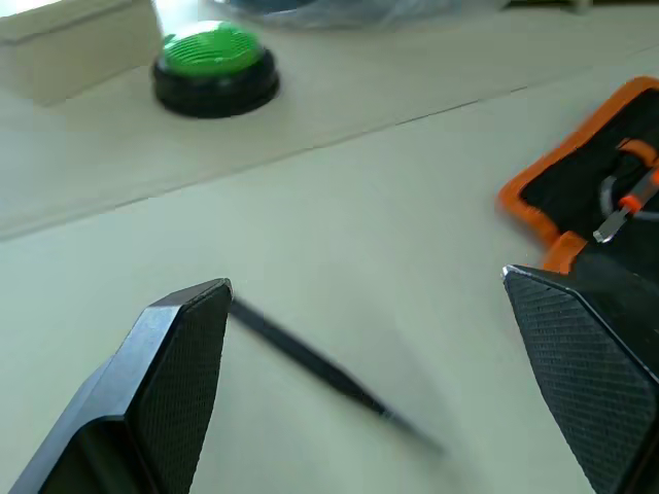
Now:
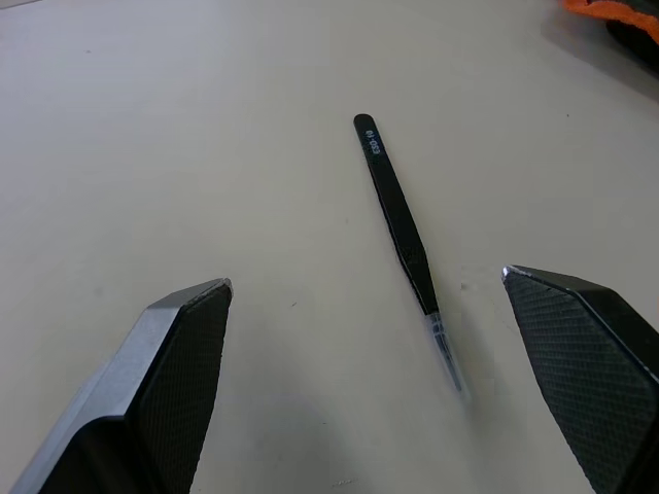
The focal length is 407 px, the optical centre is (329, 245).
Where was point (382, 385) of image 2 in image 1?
out of view
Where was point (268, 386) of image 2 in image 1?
out of view
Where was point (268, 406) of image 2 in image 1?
out of view
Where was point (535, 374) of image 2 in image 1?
on the gripper
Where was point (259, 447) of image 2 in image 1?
out of view
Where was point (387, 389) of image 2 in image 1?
out of view
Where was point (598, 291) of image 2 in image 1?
on the gripper
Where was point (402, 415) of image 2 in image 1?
out of view
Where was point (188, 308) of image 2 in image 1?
on the gripper
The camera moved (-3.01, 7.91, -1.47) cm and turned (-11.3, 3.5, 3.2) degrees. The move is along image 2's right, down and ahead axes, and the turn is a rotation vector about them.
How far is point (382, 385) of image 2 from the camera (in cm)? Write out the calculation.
In image 1: out of view, so can't triangulate
Estimated depth ≈ 12.1 cm
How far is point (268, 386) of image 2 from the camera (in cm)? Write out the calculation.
In image 1: out of view, so can't triangulate
Estimated depth ≈ 11.7 cm
